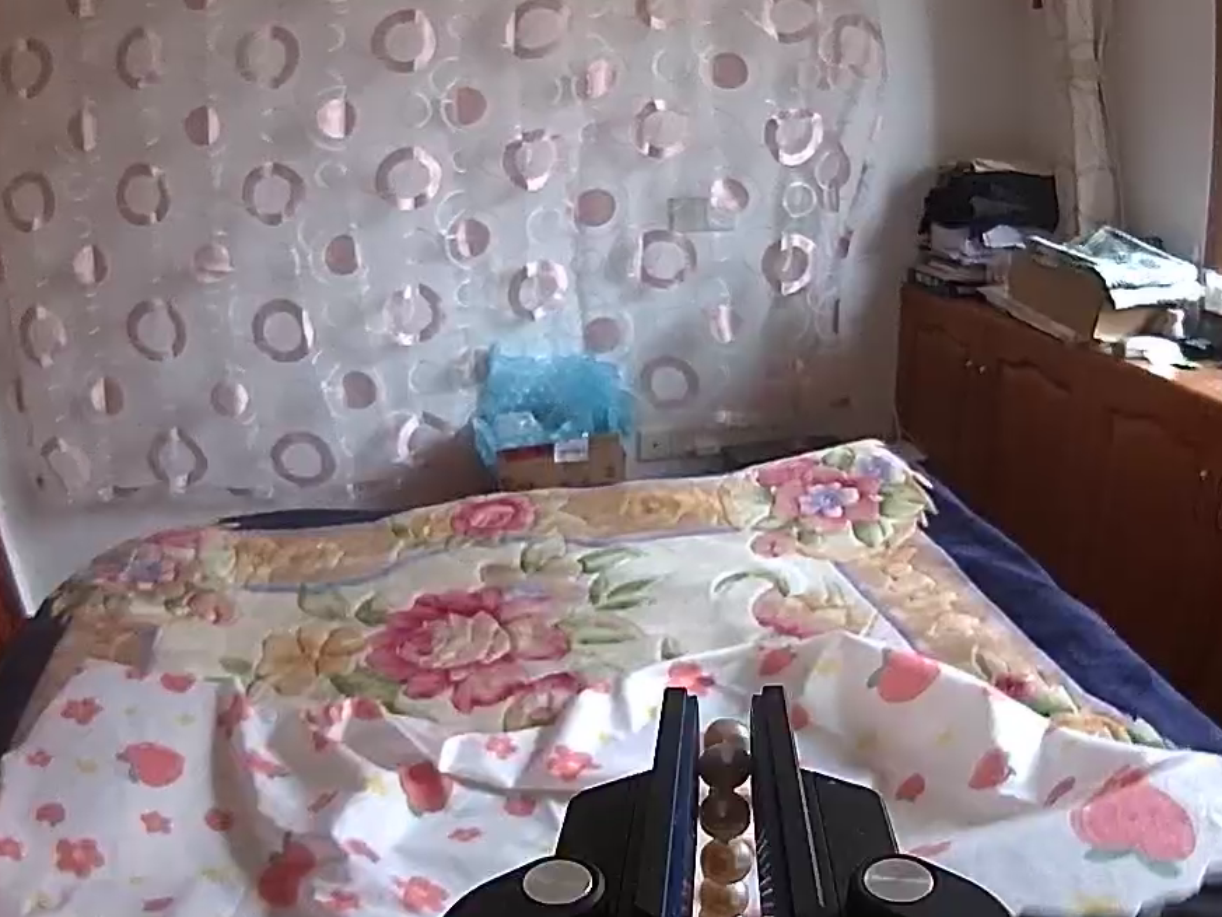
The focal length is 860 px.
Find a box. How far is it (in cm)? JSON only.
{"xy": [583, 459], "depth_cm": 192.4}
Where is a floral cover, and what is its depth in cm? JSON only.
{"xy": [333, 731], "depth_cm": 85.9}
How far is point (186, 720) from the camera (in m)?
0.849
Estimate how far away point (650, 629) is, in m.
1.144
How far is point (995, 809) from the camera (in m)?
0.706
